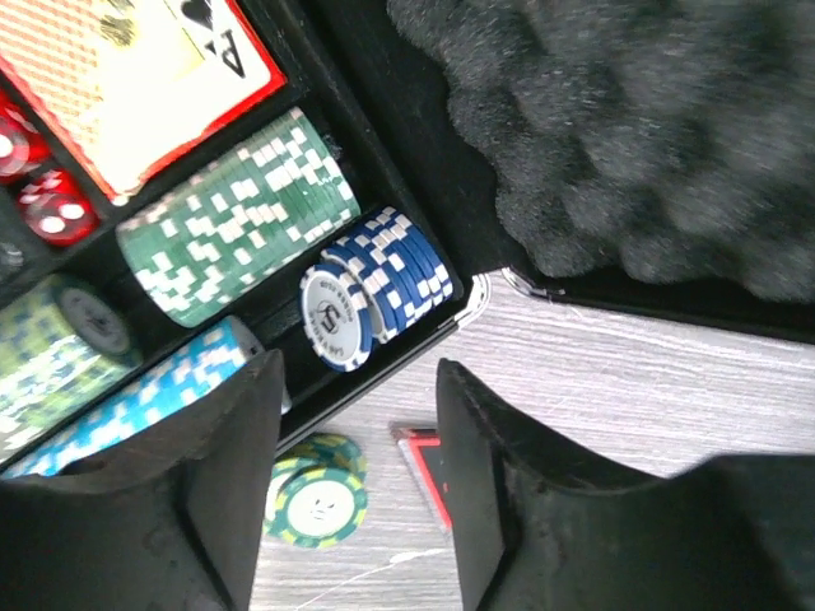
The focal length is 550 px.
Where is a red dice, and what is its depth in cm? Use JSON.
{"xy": [55, 206], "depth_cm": 16.7}
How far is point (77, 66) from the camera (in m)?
0.156
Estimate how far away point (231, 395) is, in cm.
11.0
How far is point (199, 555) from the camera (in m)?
0.078
